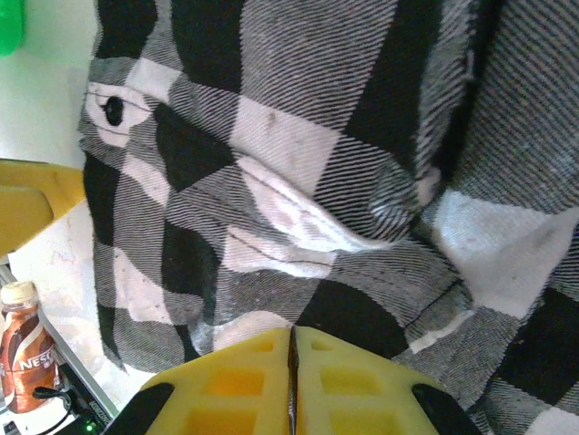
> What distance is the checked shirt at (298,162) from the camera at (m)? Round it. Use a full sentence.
The distance between the lens and the checked shirt at (298,162) is 0.09 m.
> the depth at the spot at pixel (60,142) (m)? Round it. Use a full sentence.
The spot at pixel (60,142) appears at a camera distance of 0.29 m.
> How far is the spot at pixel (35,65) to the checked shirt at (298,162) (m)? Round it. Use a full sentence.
The 3D distance between the spot at pixel (35,65) and the checked shirt at (298,162) comes to 0.29 m.
